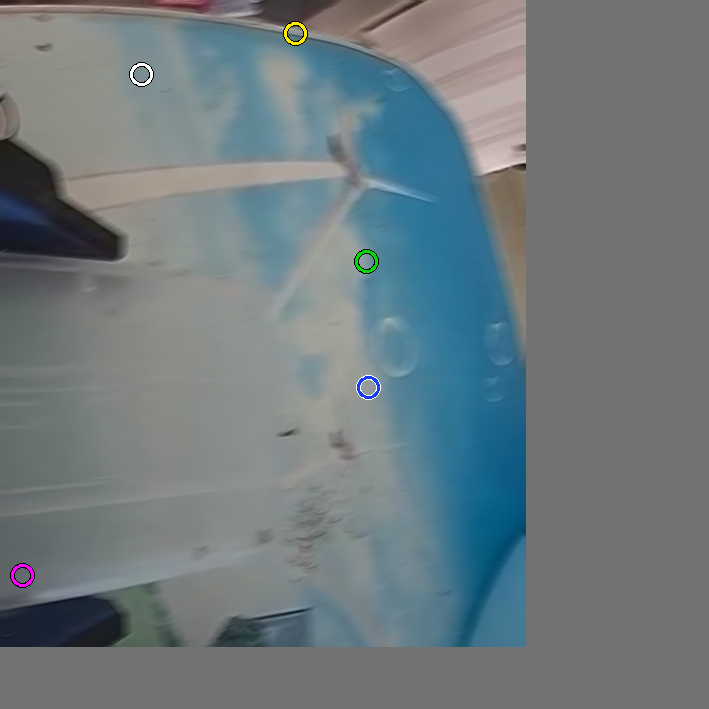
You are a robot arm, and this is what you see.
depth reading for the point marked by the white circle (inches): 6
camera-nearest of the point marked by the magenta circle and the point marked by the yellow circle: point marked by the magenta circle
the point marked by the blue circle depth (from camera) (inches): 7
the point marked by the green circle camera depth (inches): 8
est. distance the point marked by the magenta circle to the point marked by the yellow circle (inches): 8
